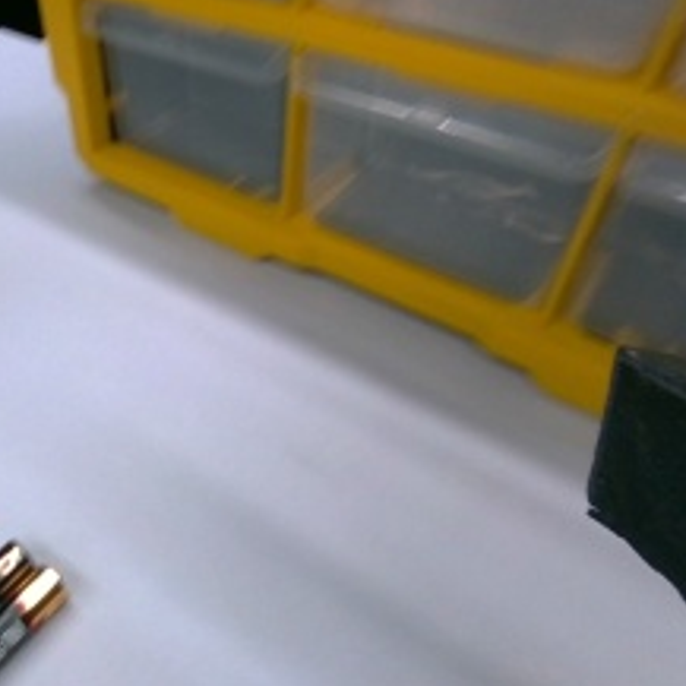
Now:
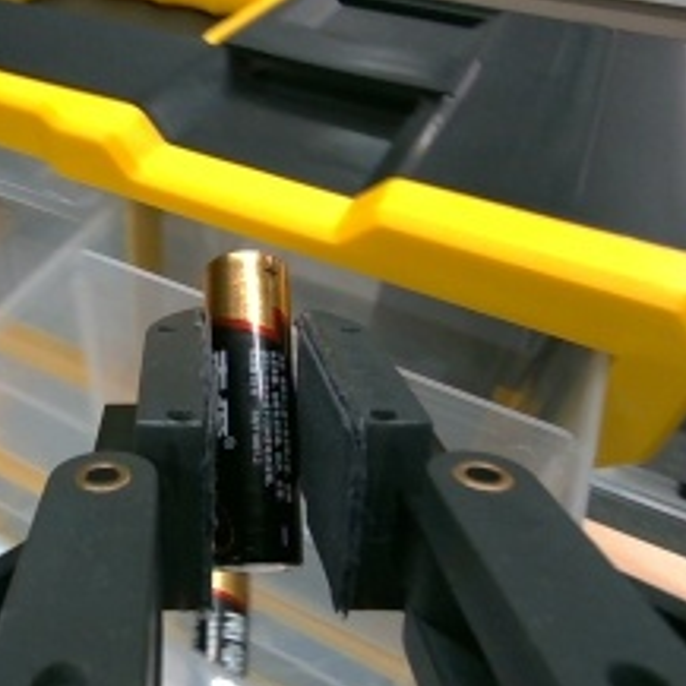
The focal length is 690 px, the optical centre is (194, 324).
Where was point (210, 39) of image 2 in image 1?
out of view
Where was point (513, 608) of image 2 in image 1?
on the gripper
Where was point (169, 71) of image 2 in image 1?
out of view
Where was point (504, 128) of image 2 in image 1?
out of view
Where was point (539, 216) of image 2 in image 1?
out of view
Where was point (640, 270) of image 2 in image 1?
out of view
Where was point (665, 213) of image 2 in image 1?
out of view
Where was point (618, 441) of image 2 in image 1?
out of view
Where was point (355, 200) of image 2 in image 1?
out of view
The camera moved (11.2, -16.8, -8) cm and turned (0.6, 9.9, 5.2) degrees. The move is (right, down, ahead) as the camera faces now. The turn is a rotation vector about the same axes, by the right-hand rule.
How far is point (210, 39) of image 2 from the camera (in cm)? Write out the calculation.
Same point in image 1: out of view, so can't triangulate
Depth ≈ 21.4 cm
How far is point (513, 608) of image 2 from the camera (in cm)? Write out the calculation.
Same point in image 1: it moves with the camera, so can't triangulate
Depth ≈ 5.2 cm
